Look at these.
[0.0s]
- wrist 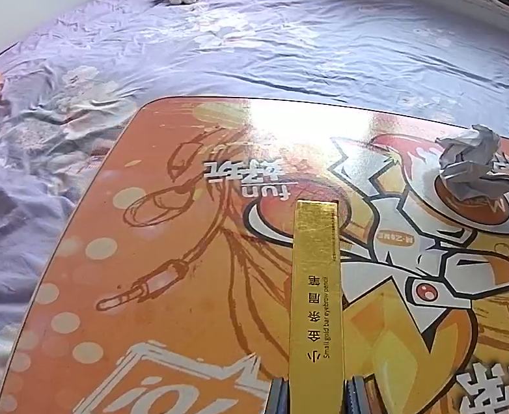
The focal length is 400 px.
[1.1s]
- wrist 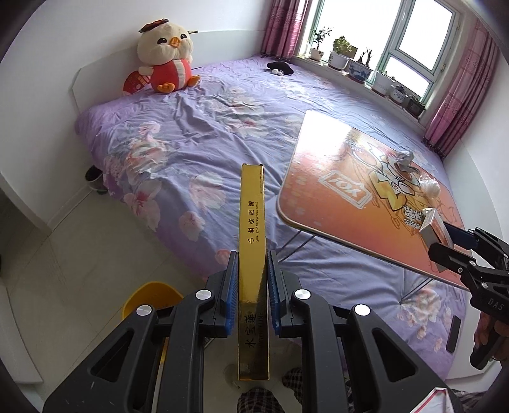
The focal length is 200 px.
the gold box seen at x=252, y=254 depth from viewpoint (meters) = 0.12
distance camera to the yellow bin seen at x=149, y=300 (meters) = 0.51
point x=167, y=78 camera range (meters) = 0.78
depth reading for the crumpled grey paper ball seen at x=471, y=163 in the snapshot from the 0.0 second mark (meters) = 0.24
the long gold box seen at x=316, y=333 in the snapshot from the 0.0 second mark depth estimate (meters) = 0.12
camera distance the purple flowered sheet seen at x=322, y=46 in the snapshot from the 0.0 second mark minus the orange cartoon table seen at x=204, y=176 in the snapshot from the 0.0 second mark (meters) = 0.81
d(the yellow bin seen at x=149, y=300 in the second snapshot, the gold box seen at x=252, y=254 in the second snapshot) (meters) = 0.58
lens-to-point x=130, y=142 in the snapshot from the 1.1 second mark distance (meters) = 0.57
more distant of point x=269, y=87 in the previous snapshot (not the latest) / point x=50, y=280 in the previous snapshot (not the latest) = point x=269, y=87 in the previous snapshot (not the latest)
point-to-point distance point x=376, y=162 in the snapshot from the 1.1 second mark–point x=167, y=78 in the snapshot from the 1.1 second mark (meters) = 1.02
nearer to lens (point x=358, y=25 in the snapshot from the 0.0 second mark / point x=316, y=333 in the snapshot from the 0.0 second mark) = point x=316, y=333 in the snapshot from the 0.0 second mark
